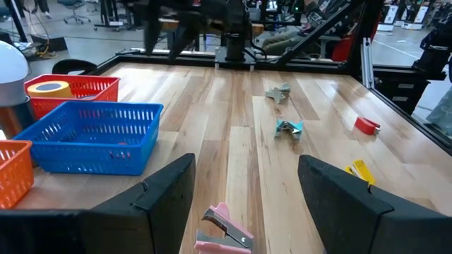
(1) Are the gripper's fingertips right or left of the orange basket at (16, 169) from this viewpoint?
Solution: right
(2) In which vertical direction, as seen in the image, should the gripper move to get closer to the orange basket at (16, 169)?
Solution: down
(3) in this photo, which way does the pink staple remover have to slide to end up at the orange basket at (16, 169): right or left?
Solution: left
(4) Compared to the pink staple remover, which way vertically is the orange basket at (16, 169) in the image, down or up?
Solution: up
